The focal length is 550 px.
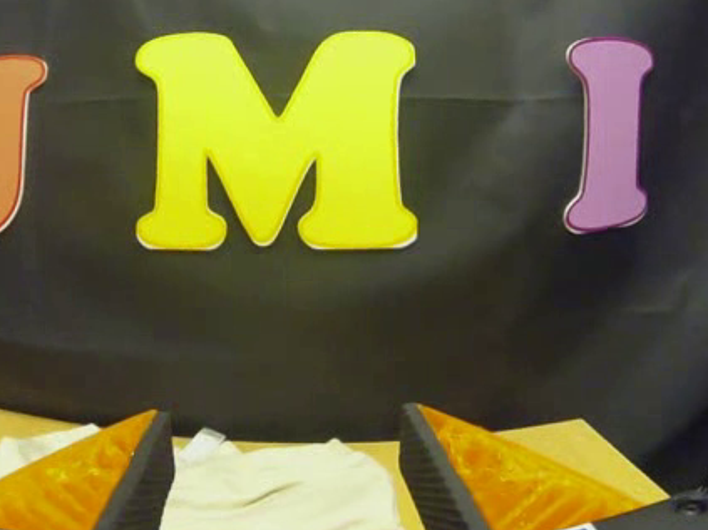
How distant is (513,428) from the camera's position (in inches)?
32.27

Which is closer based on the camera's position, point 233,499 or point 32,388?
point 233,499

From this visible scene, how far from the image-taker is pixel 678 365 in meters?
0.789

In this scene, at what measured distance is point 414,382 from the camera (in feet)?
2.530

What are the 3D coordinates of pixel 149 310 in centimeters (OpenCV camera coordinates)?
(-27.7, 7.8, 69.9)

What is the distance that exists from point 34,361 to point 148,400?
0.189 meters

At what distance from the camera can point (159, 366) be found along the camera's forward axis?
2.385 ft

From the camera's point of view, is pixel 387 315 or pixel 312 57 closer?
pixel 312 57

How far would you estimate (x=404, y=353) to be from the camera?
0.753 m

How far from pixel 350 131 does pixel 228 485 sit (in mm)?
540

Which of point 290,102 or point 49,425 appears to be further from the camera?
point 49,425

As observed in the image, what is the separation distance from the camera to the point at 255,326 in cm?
71.7

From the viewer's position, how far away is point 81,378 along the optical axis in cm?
72.6

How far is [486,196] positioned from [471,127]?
0.105m

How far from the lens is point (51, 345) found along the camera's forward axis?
69.7cm

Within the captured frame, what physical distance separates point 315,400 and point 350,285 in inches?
8.37

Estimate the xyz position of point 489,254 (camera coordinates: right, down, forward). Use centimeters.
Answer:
(18.5, -1.1, 71.4)

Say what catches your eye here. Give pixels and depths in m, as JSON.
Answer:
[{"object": "black booth wall", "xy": [287, 311], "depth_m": 0.713}]
